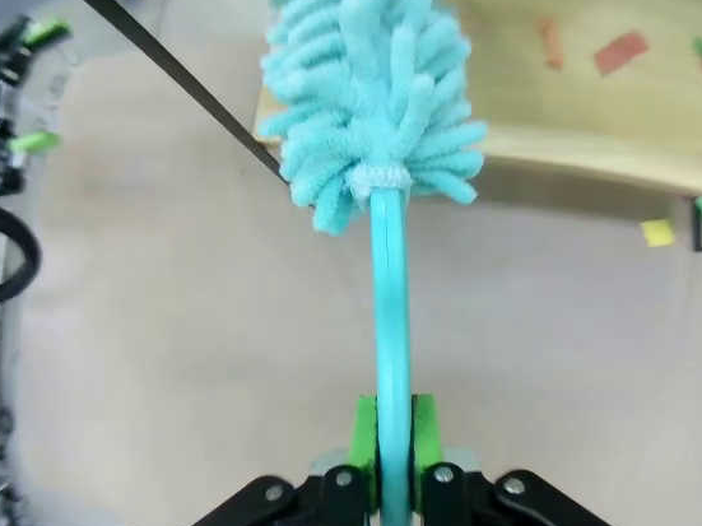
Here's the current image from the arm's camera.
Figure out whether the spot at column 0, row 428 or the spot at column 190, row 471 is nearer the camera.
the spot at column 190, row 471

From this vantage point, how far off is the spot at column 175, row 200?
~47.6 cm

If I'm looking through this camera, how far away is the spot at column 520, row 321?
~40.2 cm

